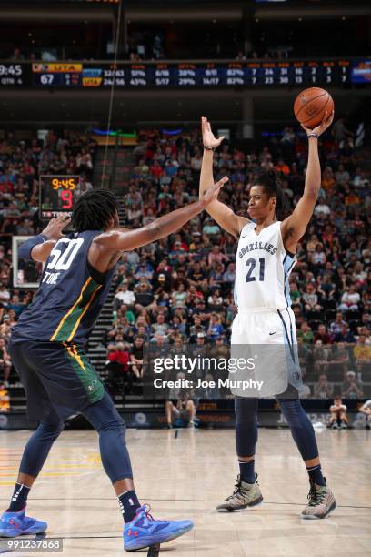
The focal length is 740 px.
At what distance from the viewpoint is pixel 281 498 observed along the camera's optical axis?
5.51 metres

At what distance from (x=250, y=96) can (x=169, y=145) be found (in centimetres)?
359

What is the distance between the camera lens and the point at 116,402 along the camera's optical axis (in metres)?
13.7

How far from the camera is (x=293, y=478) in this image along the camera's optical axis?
6656 mm

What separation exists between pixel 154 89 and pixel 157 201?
558 centimetres

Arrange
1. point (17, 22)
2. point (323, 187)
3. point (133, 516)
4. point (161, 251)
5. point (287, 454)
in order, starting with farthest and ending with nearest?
point (17, 22)
point (323, 187)
point (161, 251)
point (287, 454)
point (133, 516)

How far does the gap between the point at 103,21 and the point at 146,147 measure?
521 cm

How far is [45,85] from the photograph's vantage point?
2353cm

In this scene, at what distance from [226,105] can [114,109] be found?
403 centimetres

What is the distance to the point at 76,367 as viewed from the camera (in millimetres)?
3883

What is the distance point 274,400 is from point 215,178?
982 cm

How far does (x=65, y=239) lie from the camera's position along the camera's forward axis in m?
4.20

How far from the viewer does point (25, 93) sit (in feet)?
82.8

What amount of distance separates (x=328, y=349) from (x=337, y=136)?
12.7m

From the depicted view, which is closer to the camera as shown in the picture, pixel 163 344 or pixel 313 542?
pixel 313 542

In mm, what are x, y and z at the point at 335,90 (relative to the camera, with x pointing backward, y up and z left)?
(-24281, 6133, -4915)

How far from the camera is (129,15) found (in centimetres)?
2477

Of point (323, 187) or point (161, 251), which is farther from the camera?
point (323, 187)

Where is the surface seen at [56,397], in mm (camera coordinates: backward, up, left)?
(-3918, -625, 678)

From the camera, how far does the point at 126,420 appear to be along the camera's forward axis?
13.5 m

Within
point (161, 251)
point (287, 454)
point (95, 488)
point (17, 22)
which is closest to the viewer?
point (95, 488)

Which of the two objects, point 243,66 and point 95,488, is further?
point 243,66

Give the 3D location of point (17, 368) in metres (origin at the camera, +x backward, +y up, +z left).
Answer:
(-4.09, -0.49, 0.92)
